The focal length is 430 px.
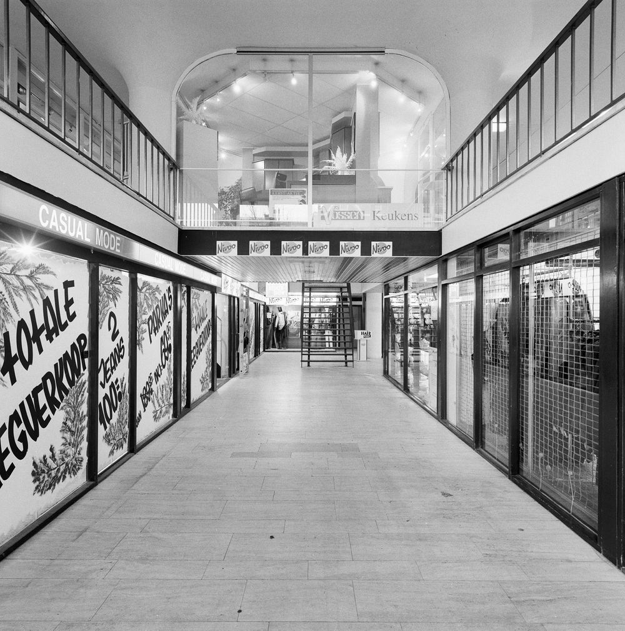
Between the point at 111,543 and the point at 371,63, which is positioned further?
the point at 371,63

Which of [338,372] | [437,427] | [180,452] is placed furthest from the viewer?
[338,372]

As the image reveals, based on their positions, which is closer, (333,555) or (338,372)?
(333,555)

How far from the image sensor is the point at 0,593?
2.43 m

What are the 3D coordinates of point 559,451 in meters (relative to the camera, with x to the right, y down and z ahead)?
(1.98, 1.09, 3.42)

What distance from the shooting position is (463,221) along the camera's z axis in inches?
210

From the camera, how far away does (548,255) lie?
3.48 meters

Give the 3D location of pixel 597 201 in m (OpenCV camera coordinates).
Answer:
(1.96, -0.78, 2.94)

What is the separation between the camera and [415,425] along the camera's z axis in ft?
20.3

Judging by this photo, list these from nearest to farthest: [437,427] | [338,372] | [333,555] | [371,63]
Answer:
[333,555] → [437,427] → [371,63] → [338,372]

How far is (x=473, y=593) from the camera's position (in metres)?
2.46

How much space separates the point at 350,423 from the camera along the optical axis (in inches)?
247

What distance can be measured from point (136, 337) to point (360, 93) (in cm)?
684

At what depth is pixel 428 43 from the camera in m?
6.44

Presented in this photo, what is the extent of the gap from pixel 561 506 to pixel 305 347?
35.9 ft

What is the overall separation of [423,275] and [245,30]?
15.5 ft

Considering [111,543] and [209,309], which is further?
[209,309]

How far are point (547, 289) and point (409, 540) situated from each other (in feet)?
7.59

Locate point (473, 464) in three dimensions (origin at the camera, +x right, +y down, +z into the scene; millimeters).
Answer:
(1715, 1589, 4551)

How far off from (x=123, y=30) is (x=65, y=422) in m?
5.54

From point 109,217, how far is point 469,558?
406 cm

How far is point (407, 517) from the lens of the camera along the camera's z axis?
336cm

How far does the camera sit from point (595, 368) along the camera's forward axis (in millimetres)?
2961
